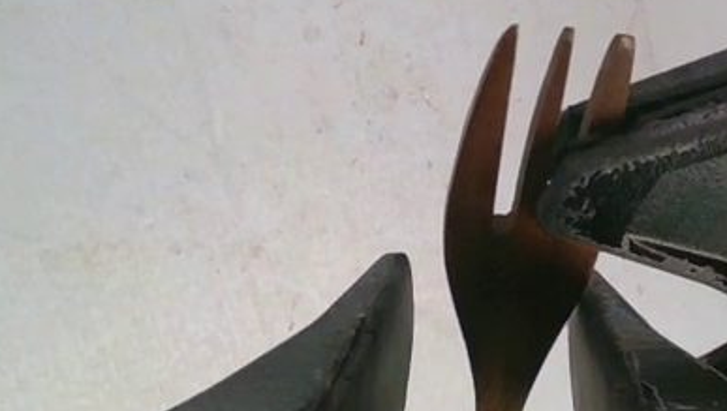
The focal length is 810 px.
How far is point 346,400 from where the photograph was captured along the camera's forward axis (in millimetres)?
88

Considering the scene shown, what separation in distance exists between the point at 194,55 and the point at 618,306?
23.5 centimetres

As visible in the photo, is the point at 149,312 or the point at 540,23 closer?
the point at 149,312

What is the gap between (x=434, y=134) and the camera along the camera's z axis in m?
0.357

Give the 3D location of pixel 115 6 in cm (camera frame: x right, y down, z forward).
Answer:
(-8.6, -7.1, 30.3)

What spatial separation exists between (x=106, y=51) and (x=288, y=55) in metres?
0.066

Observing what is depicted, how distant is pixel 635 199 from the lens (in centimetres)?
10.4

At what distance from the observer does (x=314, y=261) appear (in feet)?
1.136

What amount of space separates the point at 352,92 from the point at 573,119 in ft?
0.774

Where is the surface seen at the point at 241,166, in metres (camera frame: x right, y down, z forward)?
(-0.046, -0.016, 0.329)

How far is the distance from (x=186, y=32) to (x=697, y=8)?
0.853 feet

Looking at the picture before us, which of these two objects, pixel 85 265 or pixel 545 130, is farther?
pixel 85 265

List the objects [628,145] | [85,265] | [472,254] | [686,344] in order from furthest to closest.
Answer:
[686,344] → [85,265] → [472,254] → [628,145]

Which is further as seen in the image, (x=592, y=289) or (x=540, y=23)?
(x=540, y=23)

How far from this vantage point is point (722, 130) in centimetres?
9.5

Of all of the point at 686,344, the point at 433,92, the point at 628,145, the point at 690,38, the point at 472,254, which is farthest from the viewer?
the point at 686,344

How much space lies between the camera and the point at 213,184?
0.326m

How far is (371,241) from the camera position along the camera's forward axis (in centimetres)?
35.4

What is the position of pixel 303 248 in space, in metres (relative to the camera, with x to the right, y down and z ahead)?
(-0.023, 0.018, 0.343)

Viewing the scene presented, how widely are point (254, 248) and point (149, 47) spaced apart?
0.087m

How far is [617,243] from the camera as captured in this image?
10.9 centimetres

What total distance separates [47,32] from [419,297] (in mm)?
182

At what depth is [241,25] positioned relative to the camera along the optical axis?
1.048 ft
